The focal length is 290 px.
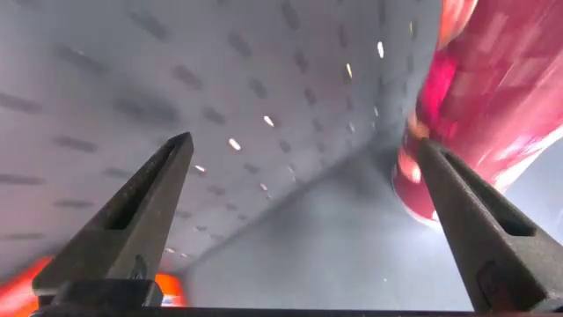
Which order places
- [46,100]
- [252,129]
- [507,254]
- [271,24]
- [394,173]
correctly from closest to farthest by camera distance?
1. [507,254]
2. [46,100]
3. [271,24]
4. [252,129]
5. [394,173]

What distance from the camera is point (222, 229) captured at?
20.2 cm

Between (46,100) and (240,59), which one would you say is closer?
(46,100)

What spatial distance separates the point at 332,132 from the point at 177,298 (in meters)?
0.15

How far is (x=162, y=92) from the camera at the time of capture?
0.378ft

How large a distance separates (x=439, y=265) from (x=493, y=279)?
0.399ft

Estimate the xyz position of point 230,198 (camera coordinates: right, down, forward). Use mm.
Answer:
(-33, 24, 183)

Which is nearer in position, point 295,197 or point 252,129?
point 252,129

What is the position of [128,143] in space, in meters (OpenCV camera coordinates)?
(-0.065, -0.008, 0.121)

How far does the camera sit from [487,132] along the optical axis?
0.357ft

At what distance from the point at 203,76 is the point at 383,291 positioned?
0.549 ft

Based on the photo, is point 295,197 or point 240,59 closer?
point 240,59

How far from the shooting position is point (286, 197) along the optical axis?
0.709ft

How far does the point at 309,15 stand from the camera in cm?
12.9

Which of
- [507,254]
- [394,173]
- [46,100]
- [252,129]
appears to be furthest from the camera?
[394,173]

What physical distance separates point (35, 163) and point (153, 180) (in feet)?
0.17

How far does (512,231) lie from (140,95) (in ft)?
0.44

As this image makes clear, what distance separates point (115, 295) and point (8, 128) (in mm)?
76

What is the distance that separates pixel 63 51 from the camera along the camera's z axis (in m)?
0.09

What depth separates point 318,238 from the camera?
21.0cm

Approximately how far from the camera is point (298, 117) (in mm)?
167

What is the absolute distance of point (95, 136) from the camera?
4.41 inches

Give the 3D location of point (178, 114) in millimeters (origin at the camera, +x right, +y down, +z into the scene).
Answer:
(-45, -20, 124)
